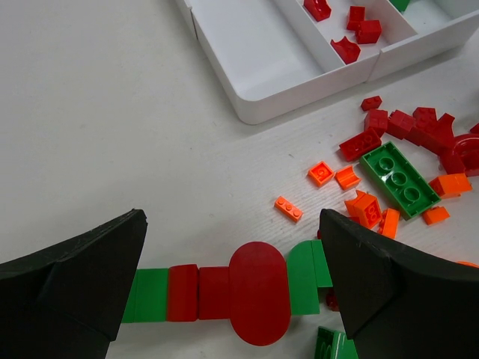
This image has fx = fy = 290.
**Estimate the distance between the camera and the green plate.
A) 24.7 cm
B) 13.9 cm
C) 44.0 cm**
A

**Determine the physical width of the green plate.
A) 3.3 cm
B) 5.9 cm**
A

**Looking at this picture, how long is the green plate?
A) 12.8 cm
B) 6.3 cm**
B

